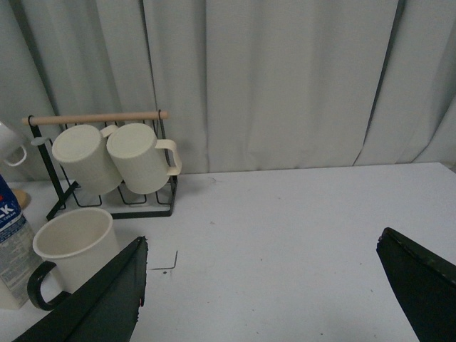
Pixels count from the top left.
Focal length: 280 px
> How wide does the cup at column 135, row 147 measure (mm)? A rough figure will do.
95 mm
